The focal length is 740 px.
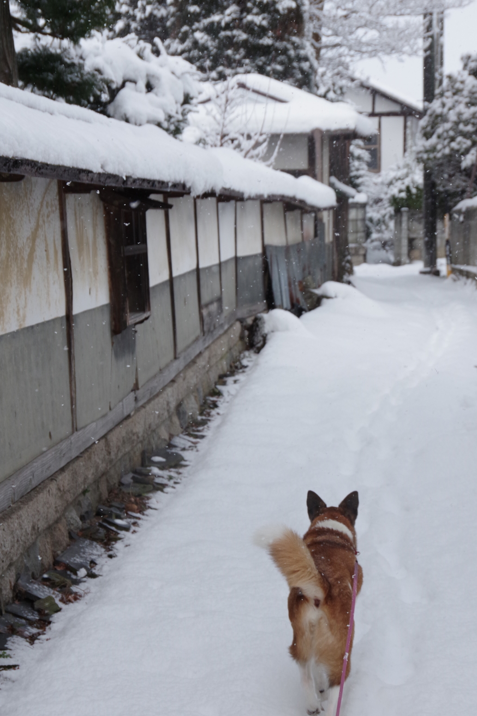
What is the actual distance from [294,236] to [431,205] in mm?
11274

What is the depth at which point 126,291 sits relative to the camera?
660 centimetres

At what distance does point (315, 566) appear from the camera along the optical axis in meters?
3.22

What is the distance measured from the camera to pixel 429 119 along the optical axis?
2637 cm

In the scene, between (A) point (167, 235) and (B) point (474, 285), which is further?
(B) point (474, 285)

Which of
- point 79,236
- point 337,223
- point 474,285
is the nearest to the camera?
point 79,236

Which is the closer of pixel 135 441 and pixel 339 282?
pixel 135 441

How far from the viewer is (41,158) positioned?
3720 mm

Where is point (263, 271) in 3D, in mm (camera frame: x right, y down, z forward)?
(517, -1801, 15479)

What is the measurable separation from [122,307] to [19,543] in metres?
2.57

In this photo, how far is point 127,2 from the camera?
2691cm

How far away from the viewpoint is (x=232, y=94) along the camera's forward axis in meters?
20.8

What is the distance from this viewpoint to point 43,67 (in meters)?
9.18

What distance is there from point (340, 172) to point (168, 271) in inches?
680

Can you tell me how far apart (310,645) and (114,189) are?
4.37 m

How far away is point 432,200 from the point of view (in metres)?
27.5

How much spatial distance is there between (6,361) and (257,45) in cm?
2459

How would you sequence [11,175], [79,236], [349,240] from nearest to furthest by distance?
[11,175], [79,236], [349,240]

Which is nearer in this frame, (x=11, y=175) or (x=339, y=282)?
(x=11, y=175)

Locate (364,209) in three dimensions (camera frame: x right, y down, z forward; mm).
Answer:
(6008, -7061, 35368)

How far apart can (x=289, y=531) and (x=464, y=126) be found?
2429 centimetres

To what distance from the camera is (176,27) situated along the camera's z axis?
26840 millimetres

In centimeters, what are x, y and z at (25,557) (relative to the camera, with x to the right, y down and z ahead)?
(-137, 128, 471)
